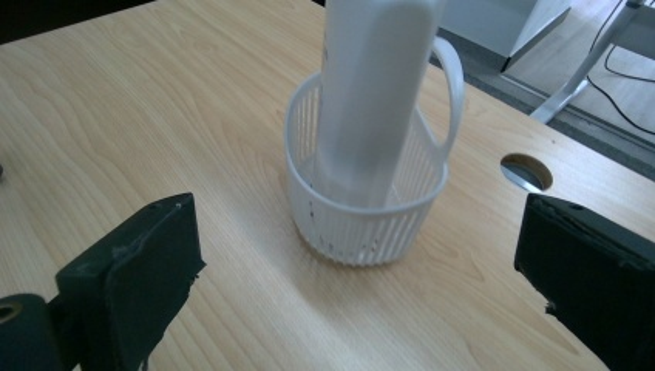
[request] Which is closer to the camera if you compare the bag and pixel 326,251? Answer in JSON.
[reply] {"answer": null}
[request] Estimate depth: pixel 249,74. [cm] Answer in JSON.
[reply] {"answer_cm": 40.1}
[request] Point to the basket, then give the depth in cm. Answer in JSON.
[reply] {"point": [363, 217], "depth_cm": 20.0}
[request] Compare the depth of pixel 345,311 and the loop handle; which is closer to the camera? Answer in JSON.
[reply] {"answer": "loop handle"}
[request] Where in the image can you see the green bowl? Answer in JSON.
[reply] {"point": null}
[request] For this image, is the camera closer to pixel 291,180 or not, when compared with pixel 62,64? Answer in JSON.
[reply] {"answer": true}
